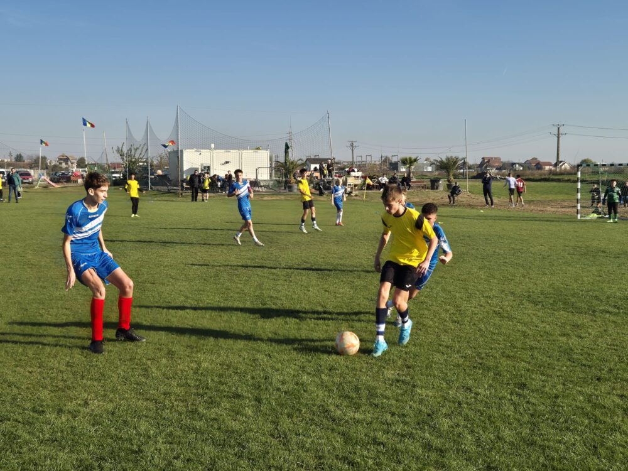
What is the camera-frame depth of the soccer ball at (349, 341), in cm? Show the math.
Edge pixels: (335, 343), (360, 343)
Real size across the line of sight ~ 27.4 cm
Size in pixels = 360 - 335 = 25 px
Focal length ~ 560 px
Distance from the camera = focal length * real size / size in pixels = 560 * 27.4 / 25 = 613.8 cm
